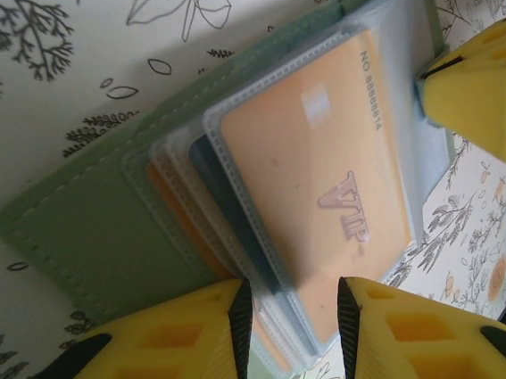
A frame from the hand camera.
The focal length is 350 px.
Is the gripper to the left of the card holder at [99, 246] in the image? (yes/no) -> no
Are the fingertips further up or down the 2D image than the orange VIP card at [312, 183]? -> down
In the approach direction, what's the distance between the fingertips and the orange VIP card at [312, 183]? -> 1.4 centimeters
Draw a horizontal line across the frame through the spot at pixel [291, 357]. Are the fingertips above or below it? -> above
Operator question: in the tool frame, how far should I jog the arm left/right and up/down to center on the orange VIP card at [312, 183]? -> 0.5 centimeters right / 2.6 centimeters up
